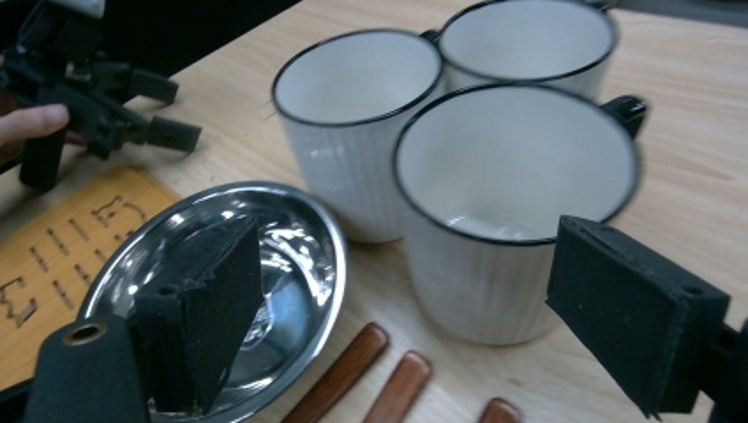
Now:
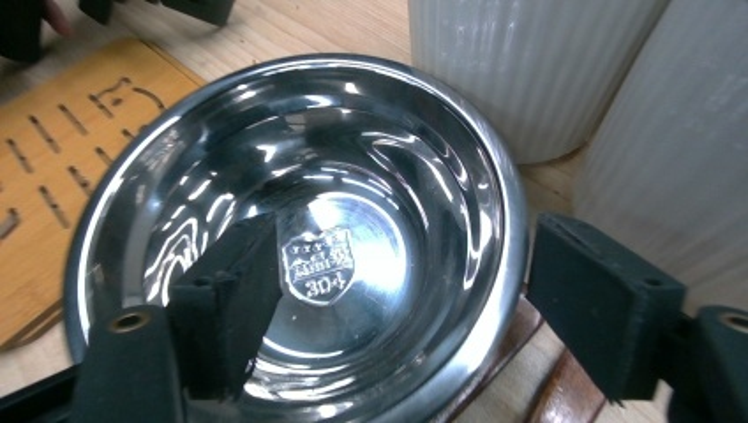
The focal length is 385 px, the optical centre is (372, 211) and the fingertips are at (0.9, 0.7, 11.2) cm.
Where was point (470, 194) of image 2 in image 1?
[326, 262]
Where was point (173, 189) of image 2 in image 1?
[143, 281]
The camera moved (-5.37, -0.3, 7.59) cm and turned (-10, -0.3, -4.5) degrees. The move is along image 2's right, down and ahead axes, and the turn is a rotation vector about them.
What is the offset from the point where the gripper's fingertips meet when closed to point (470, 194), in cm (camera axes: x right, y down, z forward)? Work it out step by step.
Match in image 1: (326, 262)
Lens distortion: small
Corrected for the turn = (326, 262) rotated by (10, 0.3, 4.5) degrees = (327, 191)
Parallax in x = 327 - 470 = -143 px
Pixels from centre = 327 - 372 = -45 px
Depth = (focal length * move right - pixels from centre * move ahead) / parallax = (385 * (-5.37) - (-45) * 7.59) / (-143) = (-2067.45 - (-341.55)) / (-143) = -1725.9 / (-143) = 12.1 cm
Right of the camera = (x - centre x) * depth / focal length = (470 - 372) * 12.1 / 385 = 3.1 cm
Down from the camera = (y - centre y) * depth / focal length = (194 - 211) * 12.1 / 385 = -0.5 cm
From the fingertips = (right, down, depth) - fingertips = (3.1, -0.5, 12.1) - (0.9, 0.7, 11.2) = (2.2, -1.2, 0.9) cm
Would closing now pinch that exact spot? maybe
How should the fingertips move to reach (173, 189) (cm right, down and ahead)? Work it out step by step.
Match in image 1: (143, 281)
Lens distortion: small
Corrected for the turn = (143, 281) rotated by (10, 0.3, 4.5) degrees = (146, 195)
Parallax in x = 146 - 173 = -27 px
Pixels from centre = 146 - 372 = -226 px
Depth = (focal length * move right - pixels from centre * move ahead) / parallax = (385 * (-5.37) - (-226) * 7.59) / (-27) = (-2067.45 - (-1715.34)) / (-27) = -352.11 / (-27) = 13.0 cm
Right of the camera = (x - centre x) * depth / focal length = (173 - 372) * 13.0 / 385 = -6.7 cm
Down from the camera = (y - centre y) * depth / focal length = (189 - 211) * 13.0 / 385 = -0.7 cm
From the fingertips = (right, down, depth) - fingertips = (-6.7, -0.7, 13.0) - (0.9, 0.7, 11.2) = (-7.6, -1.4, 1.8) cm
Would closing now pinch that exact spot? no
